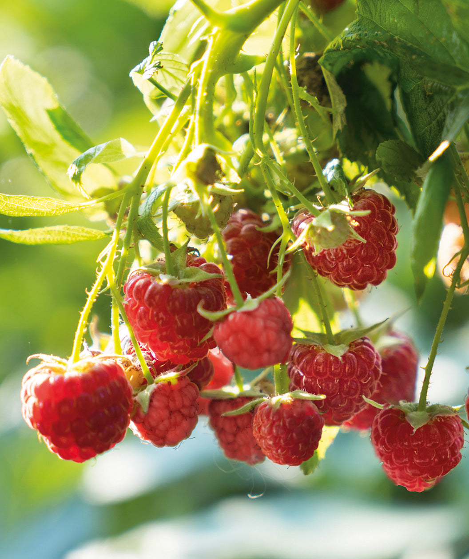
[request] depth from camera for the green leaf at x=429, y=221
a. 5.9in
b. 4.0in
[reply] a.
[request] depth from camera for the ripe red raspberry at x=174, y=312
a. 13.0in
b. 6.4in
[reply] b.
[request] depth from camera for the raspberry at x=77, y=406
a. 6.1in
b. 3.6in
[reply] a.
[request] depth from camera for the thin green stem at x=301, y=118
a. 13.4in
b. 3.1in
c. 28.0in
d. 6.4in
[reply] d.
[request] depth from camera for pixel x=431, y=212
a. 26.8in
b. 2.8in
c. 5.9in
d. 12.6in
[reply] c.
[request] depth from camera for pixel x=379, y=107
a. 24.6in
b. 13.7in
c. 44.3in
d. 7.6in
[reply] d.
